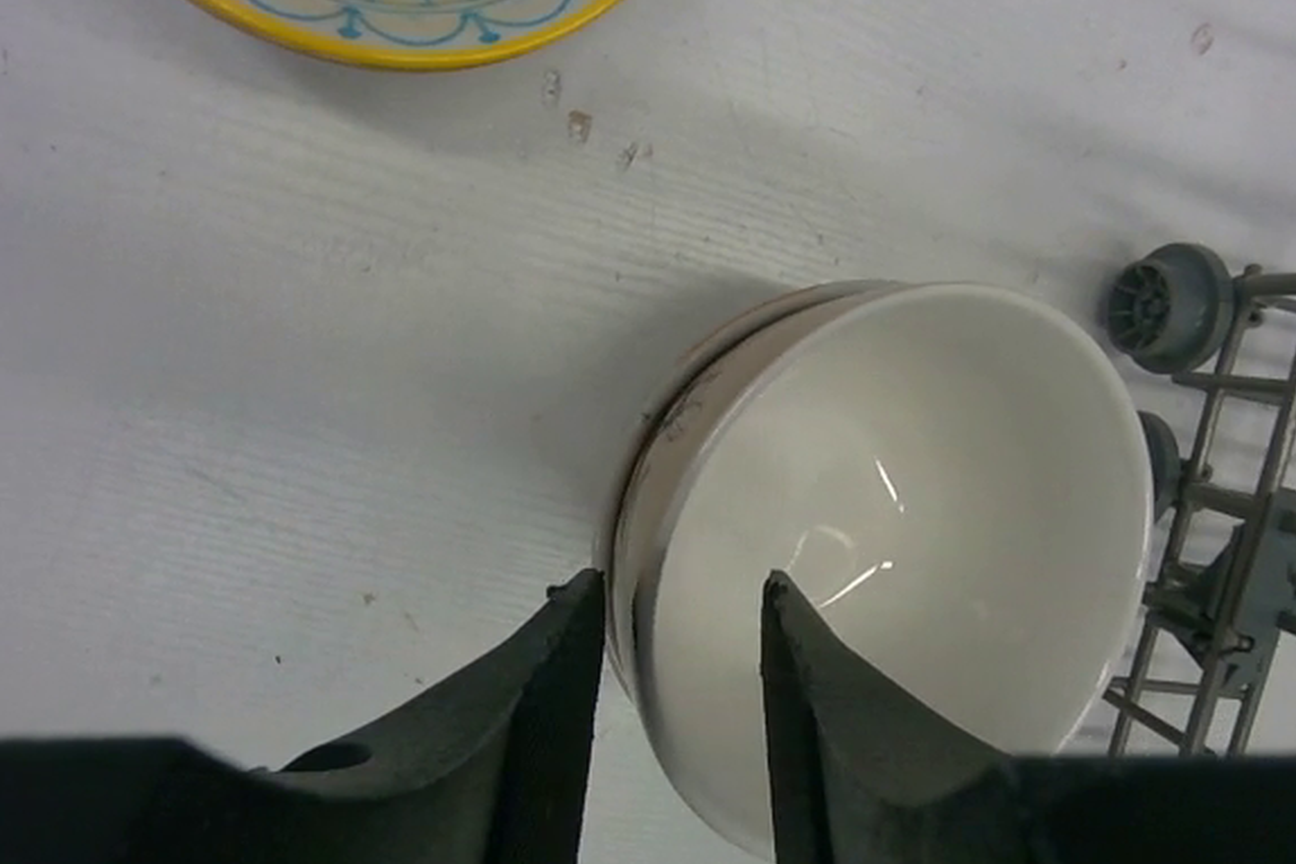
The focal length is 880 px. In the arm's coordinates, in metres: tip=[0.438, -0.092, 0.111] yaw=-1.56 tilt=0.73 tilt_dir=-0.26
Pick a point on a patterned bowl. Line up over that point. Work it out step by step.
Patterned bowl: at (360, 3)
Going straight down, the gripper lands at: (614, 542)
Error right in the image ≈ -0.051 m
Error up in the image ≈ 0.109 m
Image right, in the arm's axes = (cos(yaw), sin(yaw)) = (cos(-1.56), sin(-1.56)) = (0.011, -1.000)
Image up, in the arm's axes = (-sin(yaw), cos(yaw)) = (1.000, 0.011)
Move = error right × image right + error up × image up = -0.051 × (0.011, -1.000) + 0.109 × (1.000, 0.011) = (0.108, 0.052) m
New position = tip + move = (0.438, -0.092) + (0.108, 0.052) = (0.546, -0.040) m
Length of the move = √(0.108² + 0.052²) = 0.120 m
Lined up already (within 0.02 m)? 0.120 ≥ 0.02, so no
